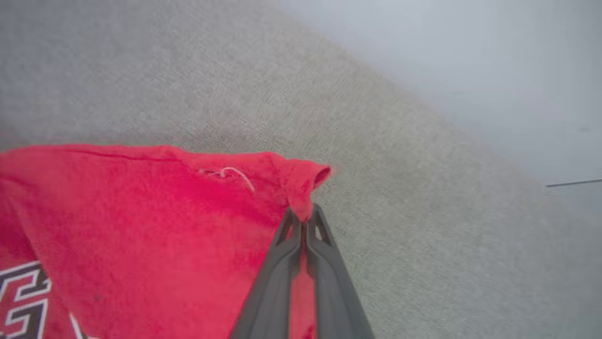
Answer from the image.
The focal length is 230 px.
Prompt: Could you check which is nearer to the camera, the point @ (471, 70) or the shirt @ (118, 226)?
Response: the shirt

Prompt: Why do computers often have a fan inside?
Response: A fan moves air over the hot parts to keep them from overheating.

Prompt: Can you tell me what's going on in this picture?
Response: The dark jaws of a gripper are at the edge of a bright red piece of fabric lying on a plain grey surface.

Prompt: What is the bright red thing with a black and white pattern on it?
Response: A piece of fabric, probably a garment

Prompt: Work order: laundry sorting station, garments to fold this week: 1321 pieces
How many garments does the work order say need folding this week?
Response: The work order lists 1321 pieces to fold this week.

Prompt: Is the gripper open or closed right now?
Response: Closed, or nearly so

